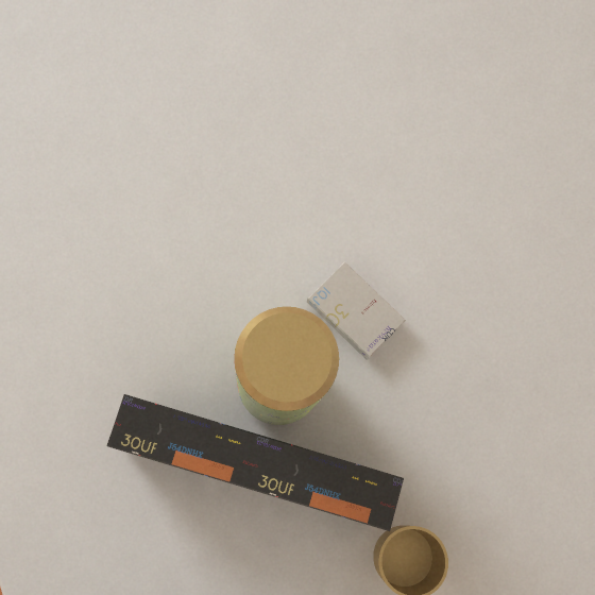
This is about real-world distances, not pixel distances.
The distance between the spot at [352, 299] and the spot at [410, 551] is 16 centimeters.
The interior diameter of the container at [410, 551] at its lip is 4 centimeters.
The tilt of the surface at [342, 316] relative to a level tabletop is 0°.
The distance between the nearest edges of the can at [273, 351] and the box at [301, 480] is 1 centimeter.
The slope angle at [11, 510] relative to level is 0°.
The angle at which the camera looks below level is 78°.
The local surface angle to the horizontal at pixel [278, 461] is 0°.
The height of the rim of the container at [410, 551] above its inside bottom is 3 centimeters.
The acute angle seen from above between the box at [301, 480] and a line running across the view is 16°.
